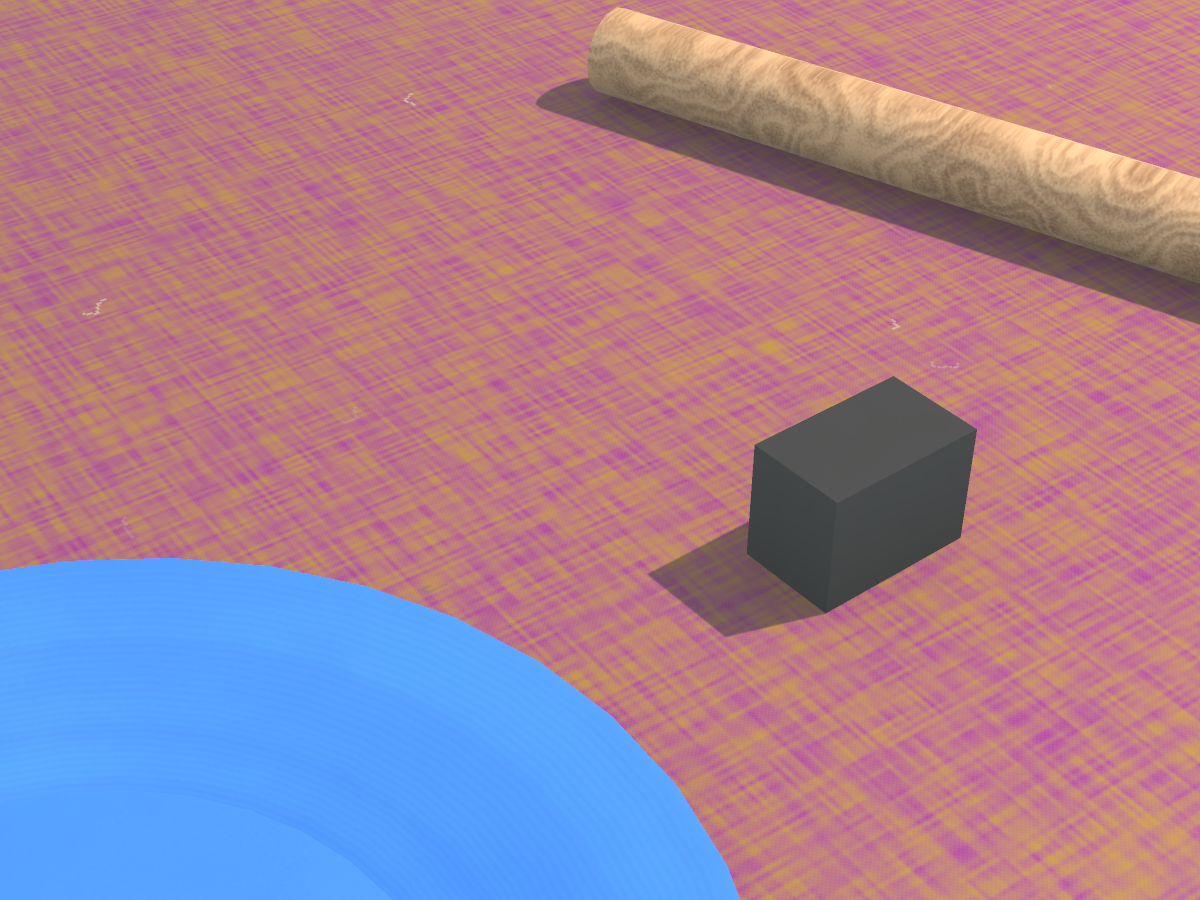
Input: Can you measure the block at (859, 492) to the spot at pixel (911, 438)?
Output: 0.8 inches.
Input: Determine whether the block at (859, 492) is positioned at a distance of less than 6.7 inches from the camera.
Output: Nope.
Input: the depth at the spot at pixel (989, 182)?
Output: 20.8 inches.
